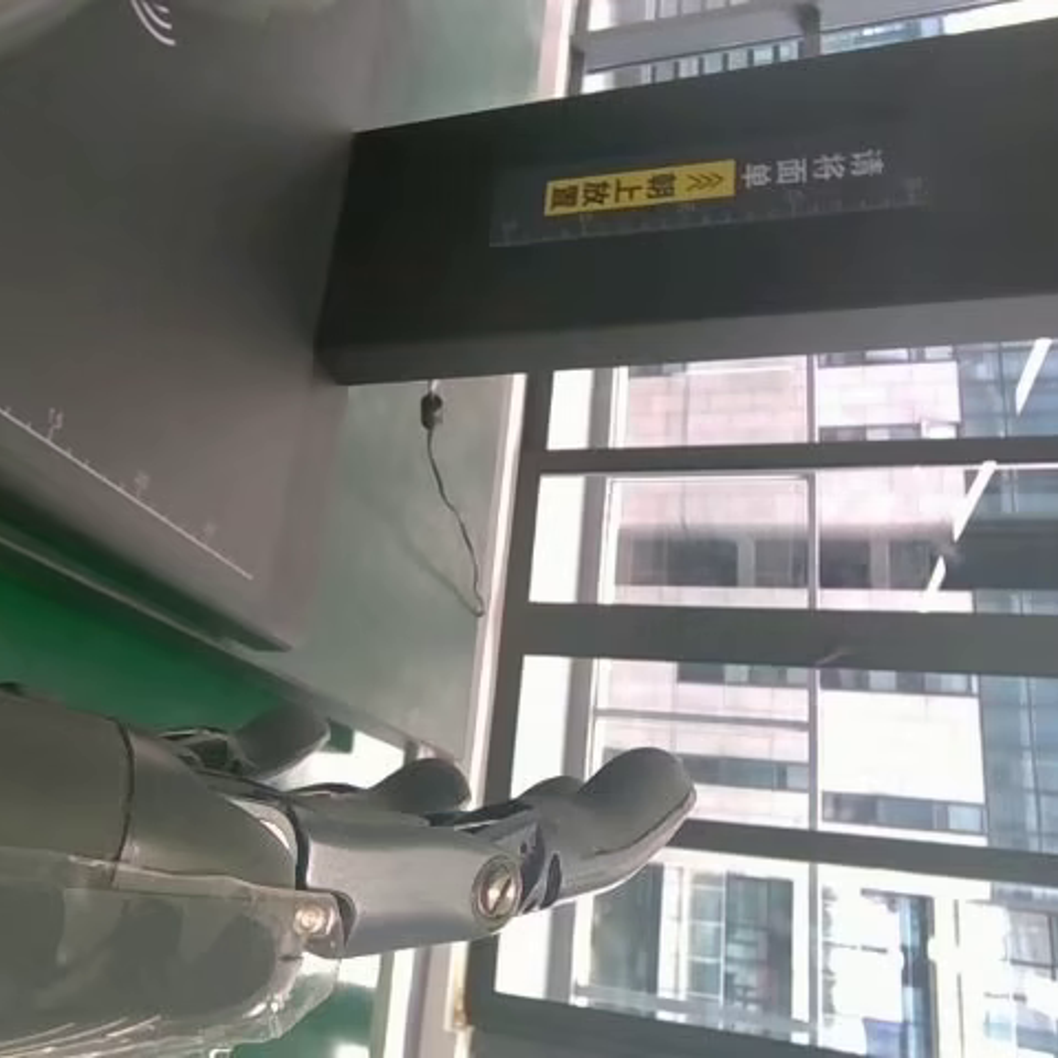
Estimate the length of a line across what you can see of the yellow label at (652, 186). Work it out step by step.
Real span ≈ 9.2 cm
Edge pixels: (542, 200), (735, 177)
Apparent span = √((735 - 542)² + (200 - 177)²) = 194 px
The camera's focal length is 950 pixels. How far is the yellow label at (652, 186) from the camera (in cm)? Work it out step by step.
Depth = focal length × real span / apparent span = 950 × 9.2 / 194 = 45.1 cm
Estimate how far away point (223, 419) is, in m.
0.413
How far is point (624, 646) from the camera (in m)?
3.474
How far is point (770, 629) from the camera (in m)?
3.306
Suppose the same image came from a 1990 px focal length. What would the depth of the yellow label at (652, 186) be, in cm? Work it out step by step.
Depth = focal length × real span / apparent span = 1990 × 9.2 / 194 = 94.4 cm
